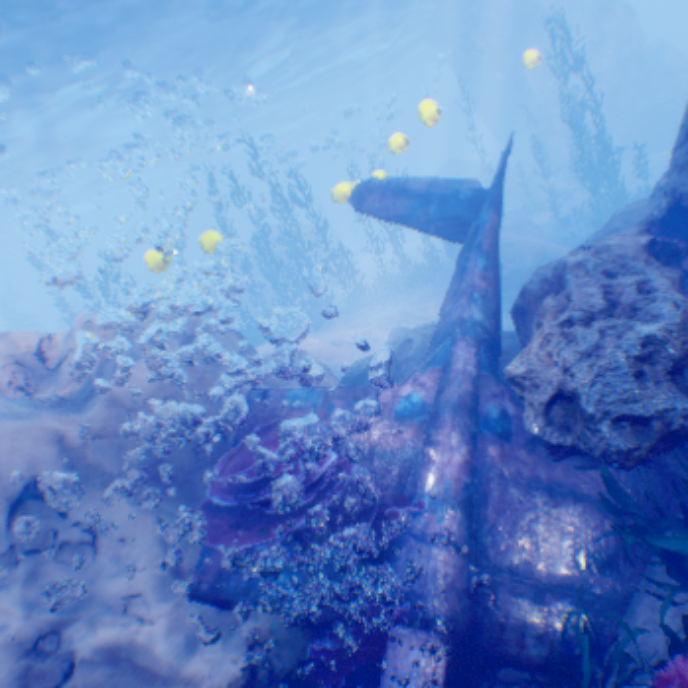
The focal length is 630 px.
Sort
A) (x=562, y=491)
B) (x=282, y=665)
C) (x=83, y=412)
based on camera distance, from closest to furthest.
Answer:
(x=282, y=665) < (x=562, y=491) < (x=83, y=412)

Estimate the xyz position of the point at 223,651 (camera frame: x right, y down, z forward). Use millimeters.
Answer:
(-1166, 3042, 6204)

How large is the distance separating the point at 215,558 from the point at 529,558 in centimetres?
336

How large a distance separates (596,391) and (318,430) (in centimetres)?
334

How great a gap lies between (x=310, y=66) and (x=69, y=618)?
4014 cm

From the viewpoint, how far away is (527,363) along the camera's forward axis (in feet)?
20.1

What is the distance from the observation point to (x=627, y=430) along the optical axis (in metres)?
5.21

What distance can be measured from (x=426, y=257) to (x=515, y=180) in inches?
554

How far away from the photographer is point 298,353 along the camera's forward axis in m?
11.1

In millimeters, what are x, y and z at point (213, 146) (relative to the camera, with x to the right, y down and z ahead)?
(-11238, -17222, 56894)

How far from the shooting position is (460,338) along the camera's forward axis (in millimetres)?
8022

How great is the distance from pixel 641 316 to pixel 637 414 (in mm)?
1066

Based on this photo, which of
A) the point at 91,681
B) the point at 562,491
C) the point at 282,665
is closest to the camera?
the point at 91,681

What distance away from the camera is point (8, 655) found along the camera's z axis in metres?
5.99

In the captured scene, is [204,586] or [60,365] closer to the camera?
[204,586]

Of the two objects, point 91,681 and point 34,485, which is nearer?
point 91,681

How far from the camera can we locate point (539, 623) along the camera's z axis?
6.22 meters

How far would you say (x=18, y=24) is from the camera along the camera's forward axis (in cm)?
2017

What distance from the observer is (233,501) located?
645 cm

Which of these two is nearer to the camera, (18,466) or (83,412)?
(18,466)

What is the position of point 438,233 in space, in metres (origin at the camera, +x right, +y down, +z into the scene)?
(1.63, -1.85, 10.66)

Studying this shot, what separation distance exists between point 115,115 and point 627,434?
34.9 m

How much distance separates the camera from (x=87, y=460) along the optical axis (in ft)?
25.1
